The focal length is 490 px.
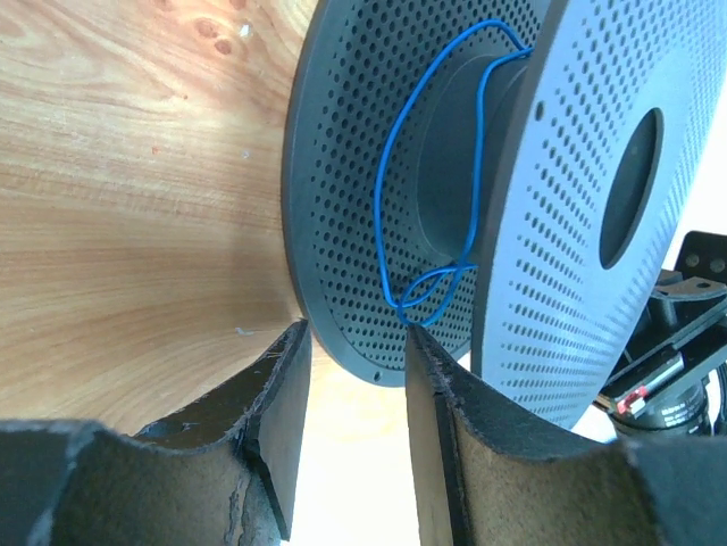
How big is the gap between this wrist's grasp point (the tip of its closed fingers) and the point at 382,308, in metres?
0.033

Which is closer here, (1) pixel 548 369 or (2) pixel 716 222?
(1) pixel 548 369

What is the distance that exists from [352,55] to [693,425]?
298mm

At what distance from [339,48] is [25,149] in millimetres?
79

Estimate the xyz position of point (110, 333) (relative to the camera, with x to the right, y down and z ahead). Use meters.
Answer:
(-0.058, 0.014, 0.111)

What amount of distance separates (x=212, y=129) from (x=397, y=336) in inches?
4.27

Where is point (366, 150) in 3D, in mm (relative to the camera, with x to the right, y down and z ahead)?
(1, -37, 150)

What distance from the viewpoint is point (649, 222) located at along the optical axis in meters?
0.191

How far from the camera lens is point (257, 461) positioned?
0.234 ft

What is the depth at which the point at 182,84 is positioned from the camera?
0.107 m

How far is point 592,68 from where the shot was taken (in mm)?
103

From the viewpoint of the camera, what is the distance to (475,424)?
3.08 inches

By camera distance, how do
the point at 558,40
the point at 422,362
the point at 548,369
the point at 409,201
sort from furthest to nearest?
the point at 409,201 > the point at 548,369 > the point at 422,362 > the point at 558,40

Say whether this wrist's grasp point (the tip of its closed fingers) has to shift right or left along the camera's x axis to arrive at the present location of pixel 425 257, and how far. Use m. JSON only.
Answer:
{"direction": "right", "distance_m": 0.026}

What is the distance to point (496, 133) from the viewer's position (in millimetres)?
163

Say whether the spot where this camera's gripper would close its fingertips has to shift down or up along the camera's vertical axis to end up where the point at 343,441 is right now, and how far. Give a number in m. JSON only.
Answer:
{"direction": "down", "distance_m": 0.049}

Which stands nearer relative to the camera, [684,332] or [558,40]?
[558,40]

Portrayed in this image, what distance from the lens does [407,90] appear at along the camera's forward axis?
15.5cm

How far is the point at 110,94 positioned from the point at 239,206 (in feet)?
0.130

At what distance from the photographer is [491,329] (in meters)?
0.106

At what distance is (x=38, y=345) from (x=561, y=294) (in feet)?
0.416

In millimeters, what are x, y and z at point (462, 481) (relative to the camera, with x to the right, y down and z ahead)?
(14, 29, 67)

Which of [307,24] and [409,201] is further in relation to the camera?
[409,201]

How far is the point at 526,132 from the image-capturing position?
90mm

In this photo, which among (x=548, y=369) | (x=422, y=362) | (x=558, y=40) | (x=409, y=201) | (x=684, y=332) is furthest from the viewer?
(x=684, y=332)

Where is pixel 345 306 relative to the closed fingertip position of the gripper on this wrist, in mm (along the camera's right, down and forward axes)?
(-4, -8, 16)

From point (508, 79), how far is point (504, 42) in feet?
0.092
